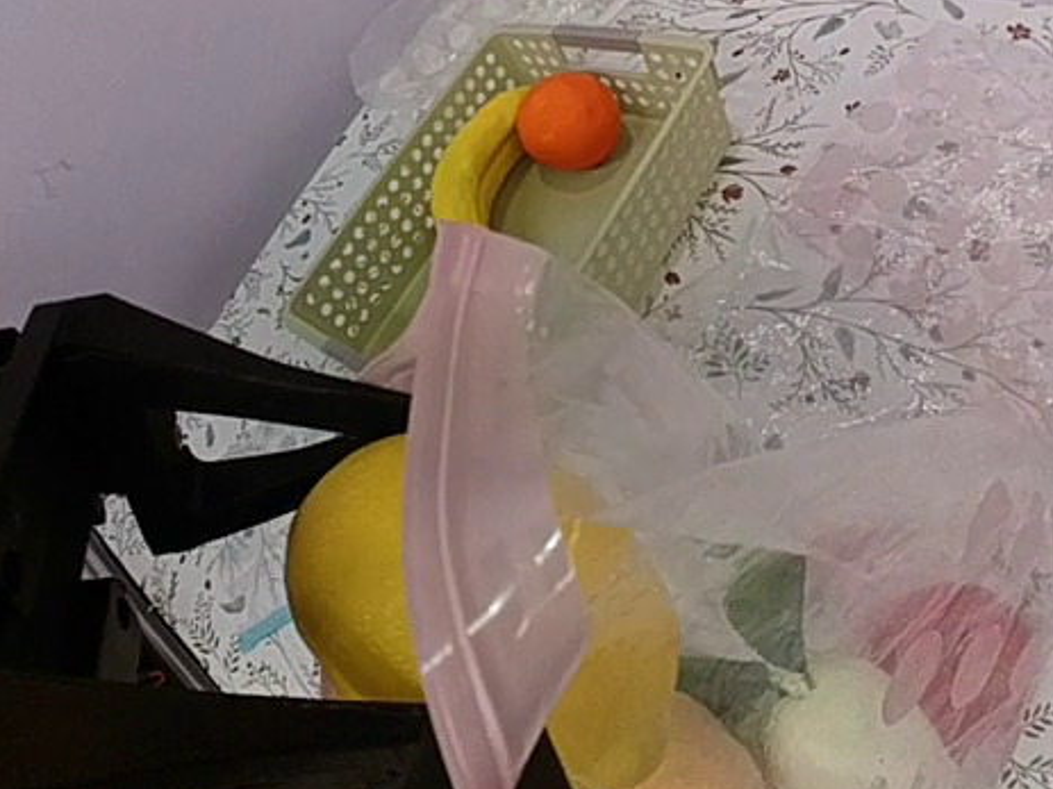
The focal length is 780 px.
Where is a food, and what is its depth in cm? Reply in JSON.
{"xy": [569, 121], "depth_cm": 53.1}
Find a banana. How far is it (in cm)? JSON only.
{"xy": [483, 151], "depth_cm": 56.3}
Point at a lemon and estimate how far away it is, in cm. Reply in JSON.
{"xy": [346, 571], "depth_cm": 12.5}
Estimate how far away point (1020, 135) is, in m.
0.400
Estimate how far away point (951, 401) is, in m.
0.354
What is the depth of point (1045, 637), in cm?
26.6
